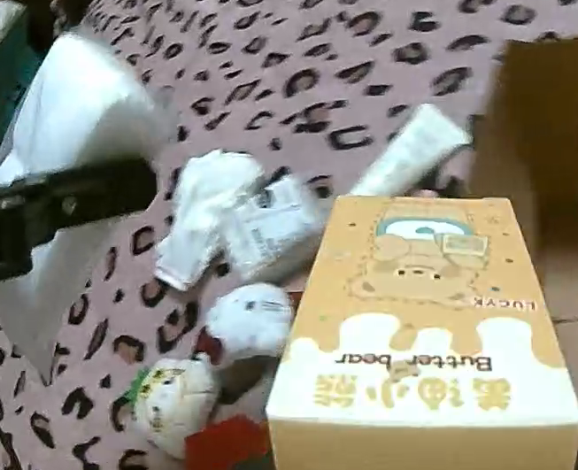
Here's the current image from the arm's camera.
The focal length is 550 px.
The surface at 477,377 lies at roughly 3.0 inches from the camera.
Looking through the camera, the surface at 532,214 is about 11.5 inches away.
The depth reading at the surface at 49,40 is 56.1 inches.
